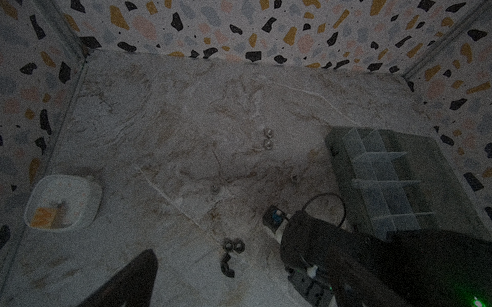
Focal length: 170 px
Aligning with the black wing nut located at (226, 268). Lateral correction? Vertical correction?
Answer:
Jog 1.1 inches left and 8.8 inches down.
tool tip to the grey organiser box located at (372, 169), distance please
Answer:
The gap is 17.7 inches.
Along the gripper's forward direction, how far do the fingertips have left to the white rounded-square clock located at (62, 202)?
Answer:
About 7.4 inches along the axis.
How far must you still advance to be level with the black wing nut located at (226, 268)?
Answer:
The black wing nut located at (226, 268) is 5.7 inches ahead.
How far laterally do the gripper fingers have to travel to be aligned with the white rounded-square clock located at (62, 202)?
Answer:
Close to 12.5 inches left.
